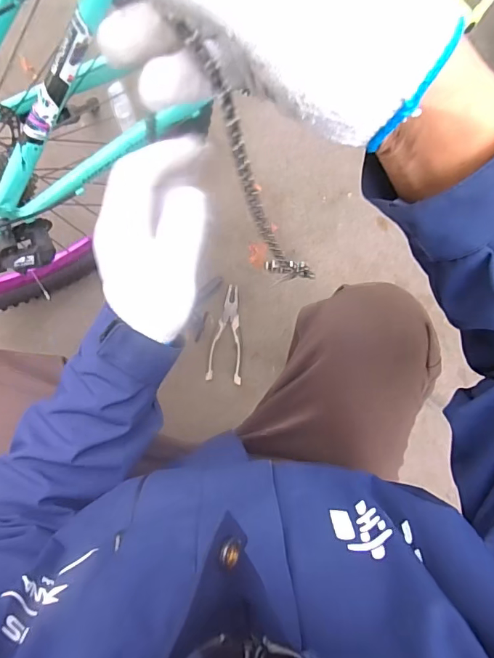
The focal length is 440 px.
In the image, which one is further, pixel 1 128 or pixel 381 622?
pixel 1 128

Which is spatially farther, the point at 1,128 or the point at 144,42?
the point at 1,128

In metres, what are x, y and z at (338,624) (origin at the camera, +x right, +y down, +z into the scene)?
(0.043, 0.140, 0.207)

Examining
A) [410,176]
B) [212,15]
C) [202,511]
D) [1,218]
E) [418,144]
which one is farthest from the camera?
[1,218]

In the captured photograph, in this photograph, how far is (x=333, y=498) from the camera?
286 millimetres

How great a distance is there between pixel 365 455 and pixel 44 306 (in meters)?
0.67

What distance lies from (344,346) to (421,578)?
0.24 m

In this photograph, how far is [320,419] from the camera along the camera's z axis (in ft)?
1.48

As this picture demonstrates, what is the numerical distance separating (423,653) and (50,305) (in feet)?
2.69

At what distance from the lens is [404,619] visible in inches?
7.92

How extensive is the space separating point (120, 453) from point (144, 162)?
0.24 m

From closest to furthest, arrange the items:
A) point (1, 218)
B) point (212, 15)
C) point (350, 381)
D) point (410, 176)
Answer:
point (212, 15), point (410, 176), point (350, 381), point (1, 218)

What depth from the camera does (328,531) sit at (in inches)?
10.20

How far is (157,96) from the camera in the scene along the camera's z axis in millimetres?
210

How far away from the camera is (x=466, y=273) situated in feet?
0.77

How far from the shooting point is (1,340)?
86.9cm

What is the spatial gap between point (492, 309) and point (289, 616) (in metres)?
0.18

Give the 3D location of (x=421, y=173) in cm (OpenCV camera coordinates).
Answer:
(8.3, -7.3, 20.7)

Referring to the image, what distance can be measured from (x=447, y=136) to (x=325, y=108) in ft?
0.18

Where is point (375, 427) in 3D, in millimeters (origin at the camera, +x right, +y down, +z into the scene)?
(133, 102, 452)

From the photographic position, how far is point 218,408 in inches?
35.13

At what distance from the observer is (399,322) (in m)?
0.44

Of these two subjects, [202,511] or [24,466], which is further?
[24,466]
